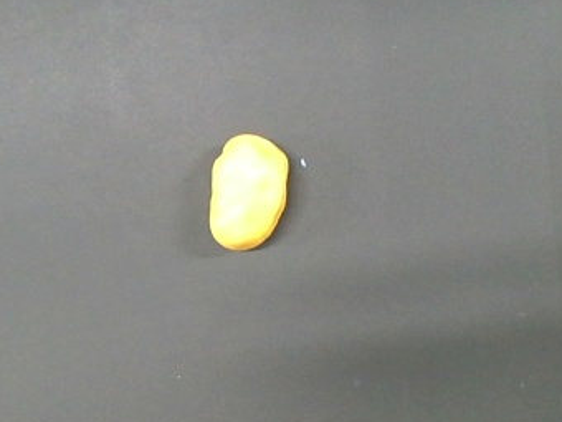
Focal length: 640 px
<question>the depth at the spot at (500, 57)? Report lengths in cm. Roughly is fine. Digits only.</question>
<answer>55</answer>
<question>In three-dimensional space, how far apart are the spot at (93, 313) and the spot at (538, 412)? Report lengths in cm. Roughly is fine. Digits only.</question>
<answer>41</answer>
<question>I'd like the distance from the camera to the spot at (286, 303). Report lengths in cm. Roughly is fine. Digits only.</question>
<answer>57</answer>
<question>Please estimate how far the spot at (500, 57) lies from the spot at (301, 303). Report lengths in cm. Roughly is fine. Digits only.</question>
<answer>27</answer>
